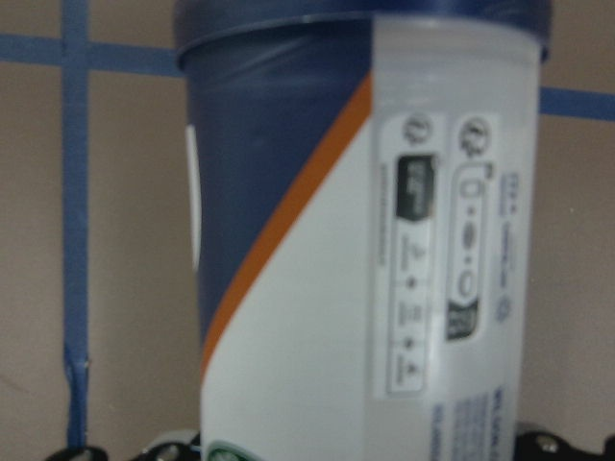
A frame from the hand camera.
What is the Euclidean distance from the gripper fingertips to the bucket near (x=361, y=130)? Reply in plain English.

4.6 inches in a straight line.

